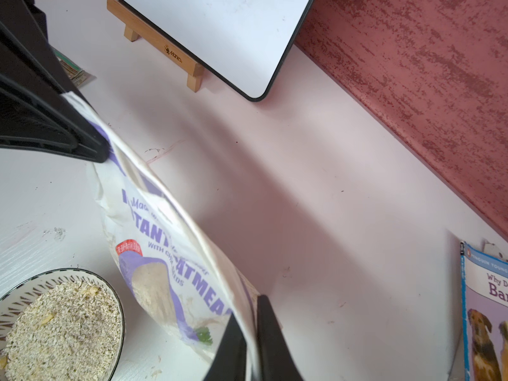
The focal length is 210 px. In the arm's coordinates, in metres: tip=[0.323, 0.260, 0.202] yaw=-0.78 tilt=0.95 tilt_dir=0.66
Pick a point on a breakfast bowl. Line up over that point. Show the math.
Breakfast bowl: at (23, 289)
Going straight down, the gripper lands at: (251, 308)
Offset right in the image ≈ -0.179 m
Offset up in the image ≈ 0.010 m
Image right, in the arm's axes = (cos(yaw), sin(yaw)) = (cos(-0.78), sin(-0.78)) = (0.711, -0.703)
Image up, in the arm's axes = (-sin(yaw), cos(yaw)) = (0.703, 0.711)
Move = offset right * image right + offset up * image up = -0.179 * (0.711, -0.703) + 0.010 * (0.703, 0.711) = (-0.120, 0.133) m
New position = tip + move = (0.323, 0.260) + (-0.120, 0.133) = (0.203, 0.393) m
Length of the move = sqrt((-0.120)^2 + 0.133^2) = 0.179 m
Lined up to begin with (within 0.02 m)? 0.179 >= 0.02, so no
